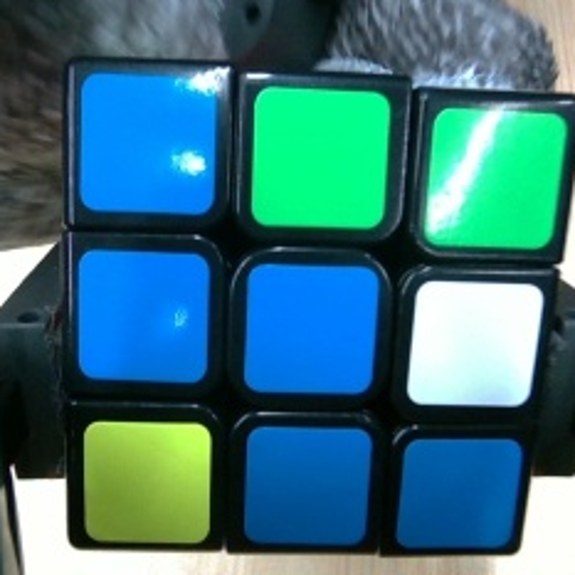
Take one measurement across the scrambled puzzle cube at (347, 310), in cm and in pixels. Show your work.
Real span ≈ 6.1 cm
Edge pixels: (66, 302), (552, 317)
Apparent span = √((552 − 66)² + (317 − 302)²) = 486 px
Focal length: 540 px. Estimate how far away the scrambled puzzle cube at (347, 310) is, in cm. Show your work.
Distance from the camera = focal length × real span ÷ apparent span = 540 × 6.1 ÷ 486 = 6.8 cm
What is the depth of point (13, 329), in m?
0.071
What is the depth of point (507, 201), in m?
0.065
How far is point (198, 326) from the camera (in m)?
0.067
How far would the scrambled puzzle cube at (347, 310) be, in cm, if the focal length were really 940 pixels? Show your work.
Distance from the camera = focal length × real span ÷ apparent span = 940 × 6.1 ÷ 486 = 11.8 cm
